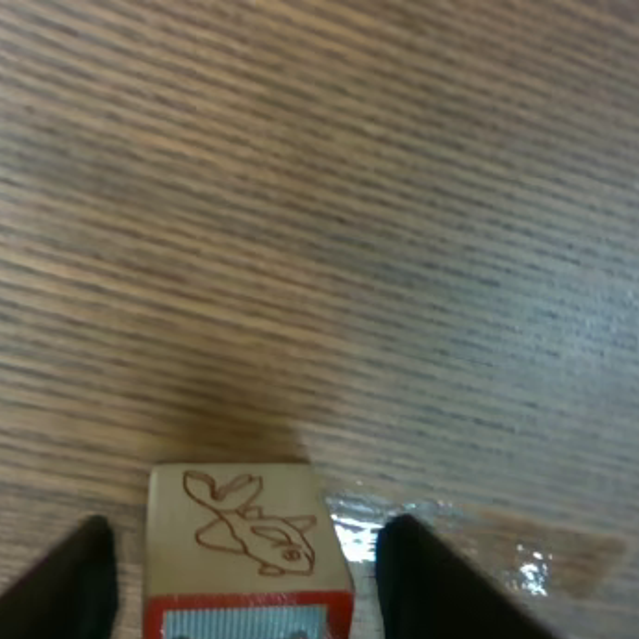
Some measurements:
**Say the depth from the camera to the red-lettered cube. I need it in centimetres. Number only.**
9.5

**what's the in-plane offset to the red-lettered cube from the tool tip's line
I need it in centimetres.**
0.2 left; 0.3 up

